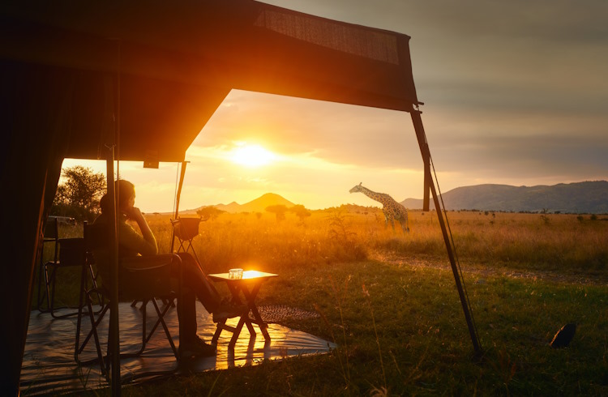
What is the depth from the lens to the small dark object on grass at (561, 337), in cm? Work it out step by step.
Edge pixels: (573, 322), (556, 348)
Physical size parallel to the image plane ≈ 27.8 cm
Size in the image = √((573 - 556)² + (348 - 322)²) = 31 px
Focal length ≈ 450 px
Distance from the camera = focal length × physical size / size in the image = 450 × 27.8 / 31 = 403.5 cm
